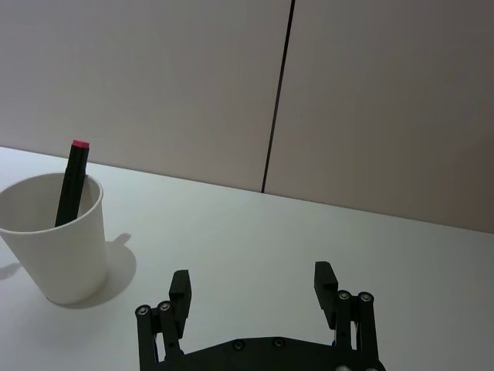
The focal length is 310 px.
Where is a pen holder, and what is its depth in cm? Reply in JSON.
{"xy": [64, 256], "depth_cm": 26.4}
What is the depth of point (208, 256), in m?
0.383
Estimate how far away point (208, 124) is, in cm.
43.8
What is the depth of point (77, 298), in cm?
30.9
